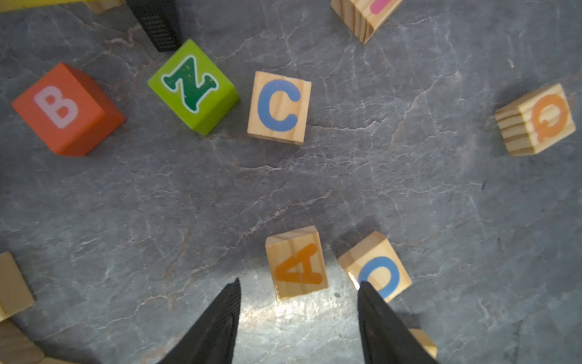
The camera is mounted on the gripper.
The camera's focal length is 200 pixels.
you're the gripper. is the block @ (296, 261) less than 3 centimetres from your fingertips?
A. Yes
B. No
A
